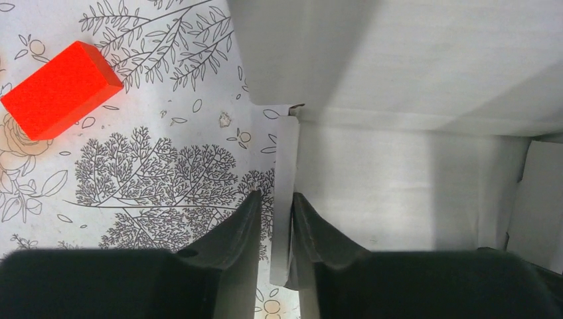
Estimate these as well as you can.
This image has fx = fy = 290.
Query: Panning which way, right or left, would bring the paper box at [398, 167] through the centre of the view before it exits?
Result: right
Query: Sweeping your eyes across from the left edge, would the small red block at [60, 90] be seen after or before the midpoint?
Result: before
